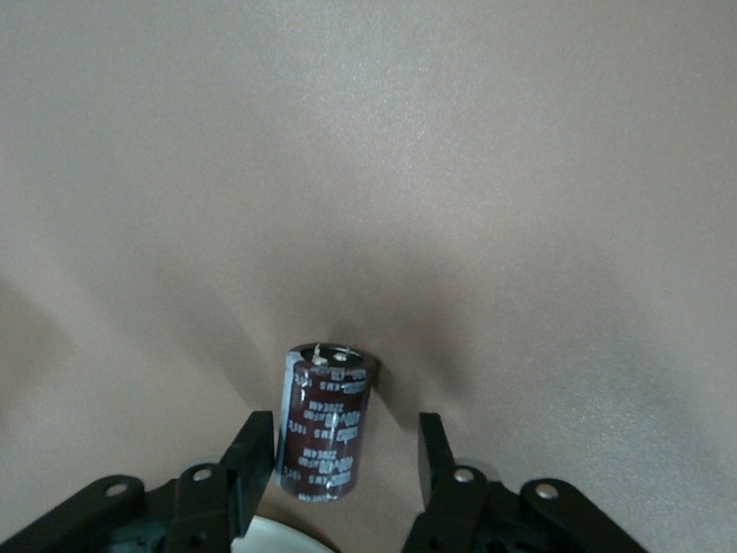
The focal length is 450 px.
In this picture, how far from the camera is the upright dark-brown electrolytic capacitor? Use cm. 13.8 cm
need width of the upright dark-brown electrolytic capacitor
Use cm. 2.7 cm
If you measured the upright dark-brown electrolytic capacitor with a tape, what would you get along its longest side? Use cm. 5.1 cm
